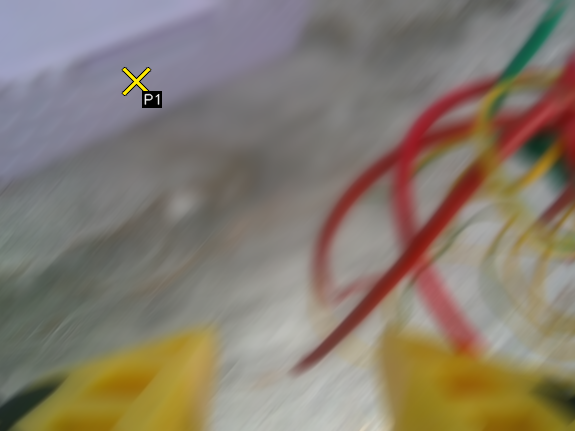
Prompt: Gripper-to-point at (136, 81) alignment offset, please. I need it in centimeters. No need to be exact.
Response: left by 9 / up by 6

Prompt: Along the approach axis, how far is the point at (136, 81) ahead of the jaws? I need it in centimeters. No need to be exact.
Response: 14

